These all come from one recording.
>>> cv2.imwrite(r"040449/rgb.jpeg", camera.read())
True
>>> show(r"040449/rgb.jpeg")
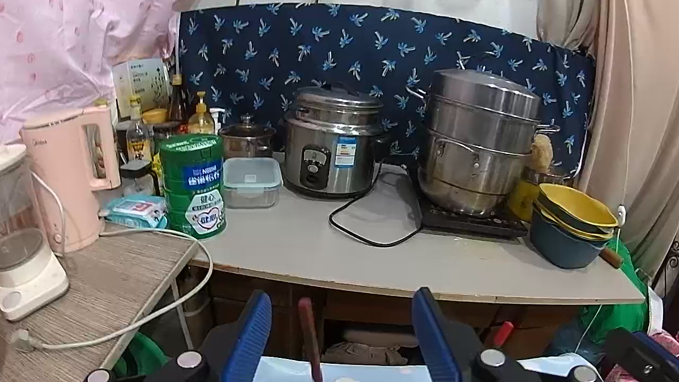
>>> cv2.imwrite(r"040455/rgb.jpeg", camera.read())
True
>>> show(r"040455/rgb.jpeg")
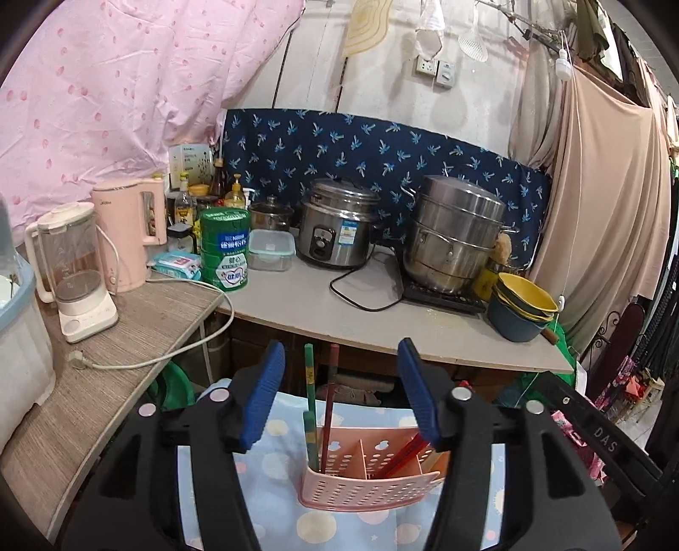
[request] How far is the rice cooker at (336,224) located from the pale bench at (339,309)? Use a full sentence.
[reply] The distance separating the rice cooker at (336,224) and the pale bench at (339,309) is roughly 257 millimeters.
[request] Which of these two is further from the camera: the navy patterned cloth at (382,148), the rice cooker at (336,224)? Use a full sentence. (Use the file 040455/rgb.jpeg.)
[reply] Of the navy patterned cloth at (382,148) and the rice cooker at (336,224), the one with the larger depth is the navy patterned cloth.
